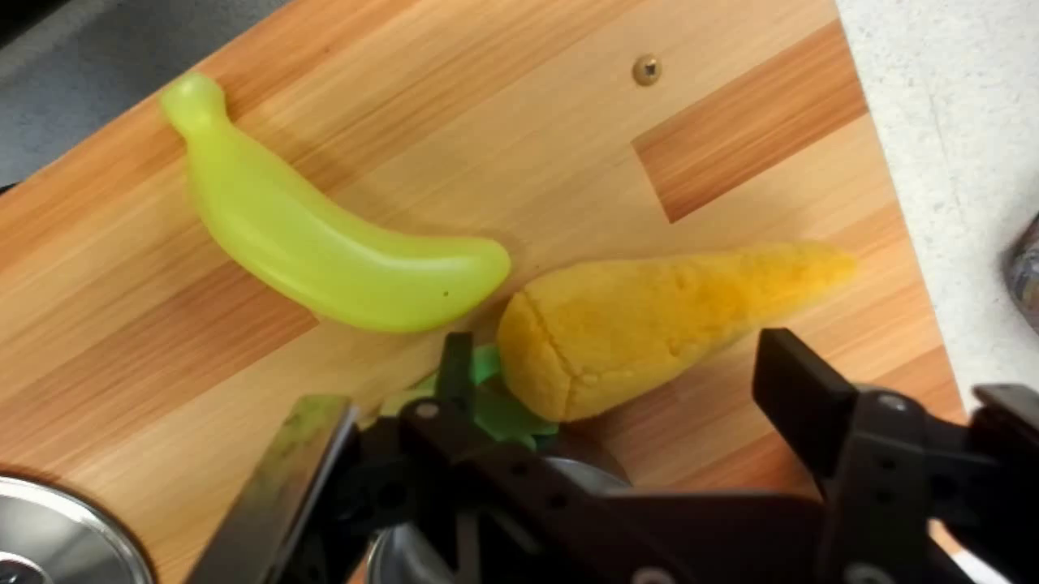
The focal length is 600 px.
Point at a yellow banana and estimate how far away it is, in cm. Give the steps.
Pixel: (341, 251)
Edges: (186, 151), (467, 312)
Size in the image = sqrt((467 - 186)**2 + (312 - 151)**2) = 324 px
Physical size ~ 8.4 cm
Depth = focal length * physical size / size in the image = 600 * 8.4 / 324 = 15.6 cm
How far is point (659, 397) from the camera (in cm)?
21.0
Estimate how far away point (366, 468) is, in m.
0.110
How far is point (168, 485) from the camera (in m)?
0.208
